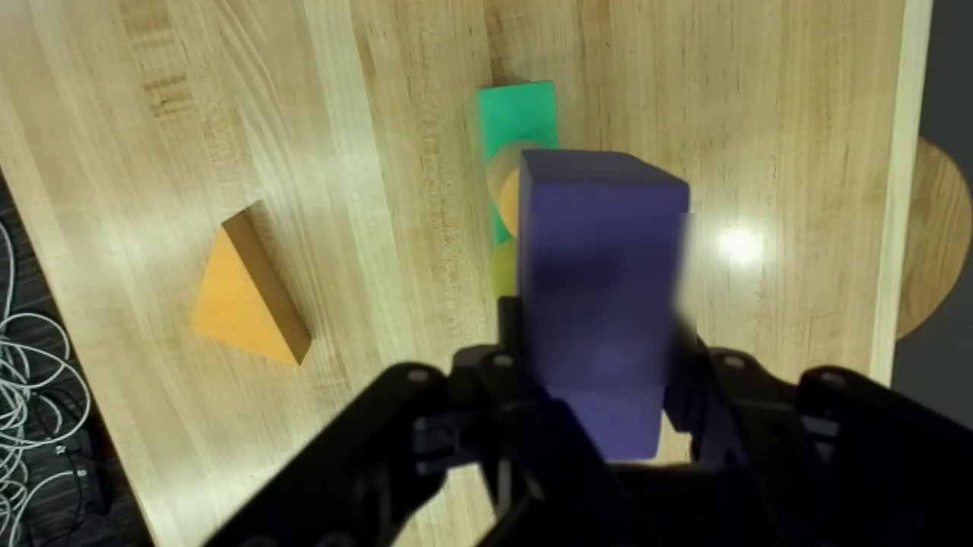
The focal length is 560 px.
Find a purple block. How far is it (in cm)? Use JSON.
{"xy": [603, 203], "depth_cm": 13.6}
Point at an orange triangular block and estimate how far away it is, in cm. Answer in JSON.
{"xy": [245, 314], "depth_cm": 35.2}
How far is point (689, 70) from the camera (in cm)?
36.1
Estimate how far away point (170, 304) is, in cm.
38.7
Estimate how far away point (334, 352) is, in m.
0.406
